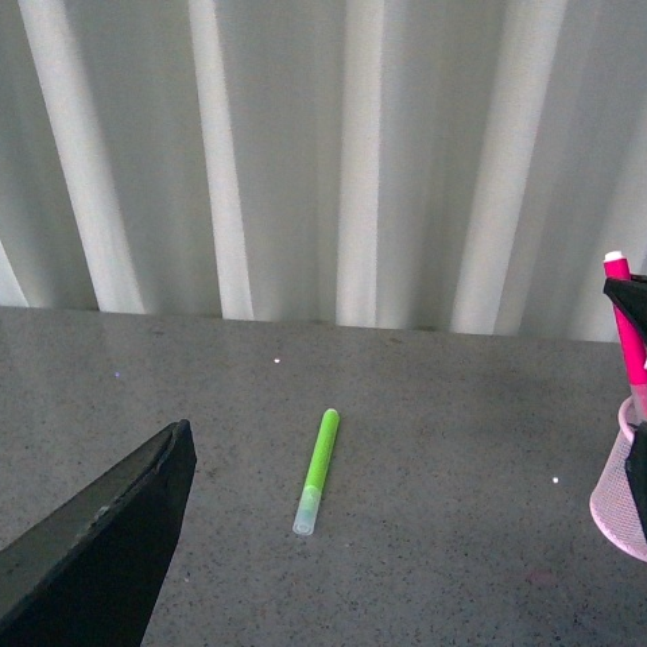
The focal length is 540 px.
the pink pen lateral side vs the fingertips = right
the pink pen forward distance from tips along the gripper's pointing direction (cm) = 22
